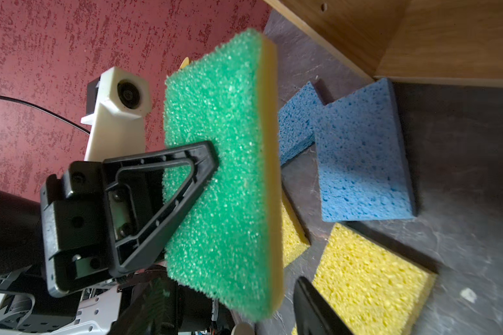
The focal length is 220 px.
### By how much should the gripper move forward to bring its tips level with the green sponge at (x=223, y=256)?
The approach-axis offset between the TCP and the green sponge at (x=223, y=256) is 1.7 centimeters.

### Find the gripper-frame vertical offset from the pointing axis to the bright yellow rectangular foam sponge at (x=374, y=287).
In the gripper frame, the vertical correction needed to align with the bright yellow rectangular foam sponge at (x=374, y=287) is 7.1 centimeters down.

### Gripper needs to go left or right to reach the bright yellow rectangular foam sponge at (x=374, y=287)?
Compared with the jaws, the bright yellow rectangular foam sponge at (x=374, y=287) is off to the right.

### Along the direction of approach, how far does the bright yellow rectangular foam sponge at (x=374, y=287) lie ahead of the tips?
In the gripper's forward direction, the gap from the tips to the bright yellow rectangular foam sponge at (x=374, y=287) measures 5.1 centimeters.

